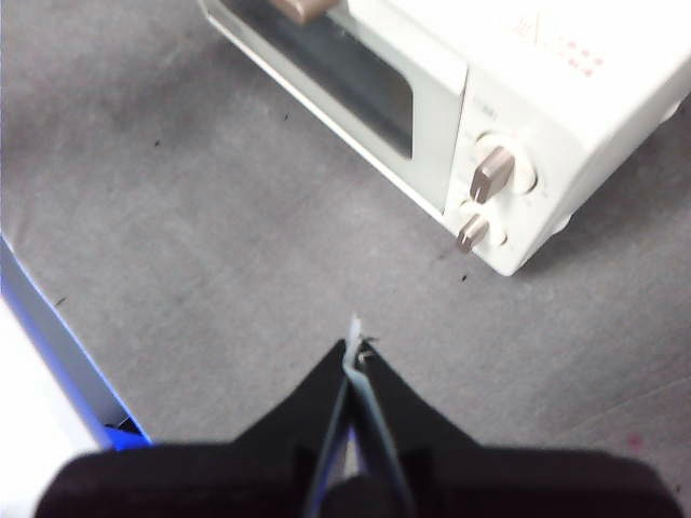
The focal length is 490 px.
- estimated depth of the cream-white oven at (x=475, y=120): 240 mm.
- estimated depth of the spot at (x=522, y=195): 251 mm.
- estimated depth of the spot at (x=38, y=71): 488 mm.
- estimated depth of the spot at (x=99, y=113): 464 mm.
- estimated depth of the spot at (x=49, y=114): 469 mm.
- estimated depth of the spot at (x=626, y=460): 58 mm.
